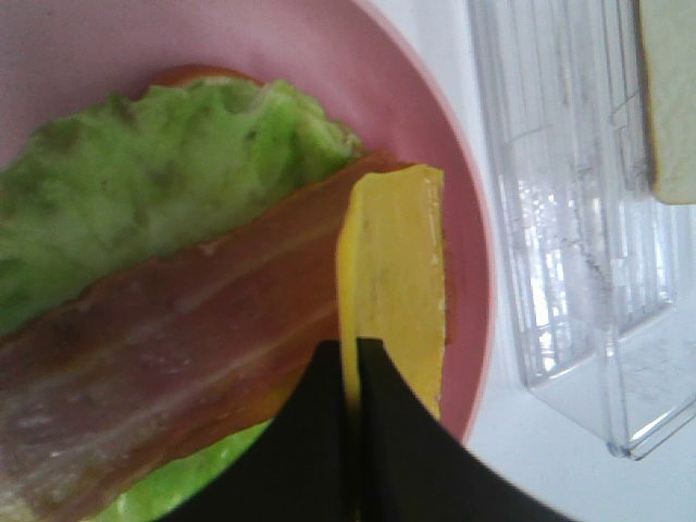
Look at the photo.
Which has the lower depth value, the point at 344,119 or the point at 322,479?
The point at 322,479.
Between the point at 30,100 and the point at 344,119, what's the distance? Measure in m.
I get 0.08 m.
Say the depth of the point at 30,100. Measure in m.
Somewhere near 0.13 m.
